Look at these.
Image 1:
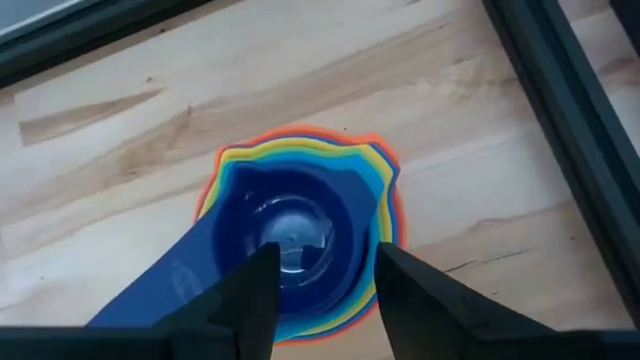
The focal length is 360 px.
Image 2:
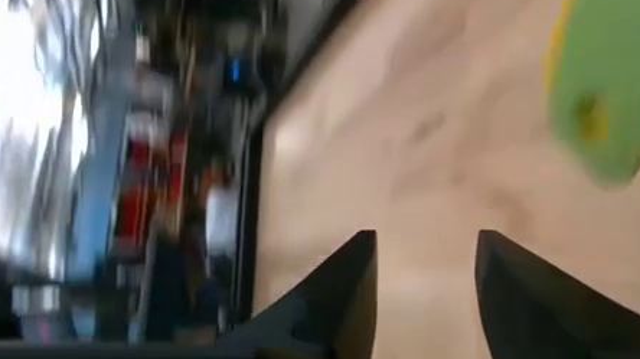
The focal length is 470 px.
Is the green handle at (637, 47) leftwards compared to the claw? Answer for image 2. no
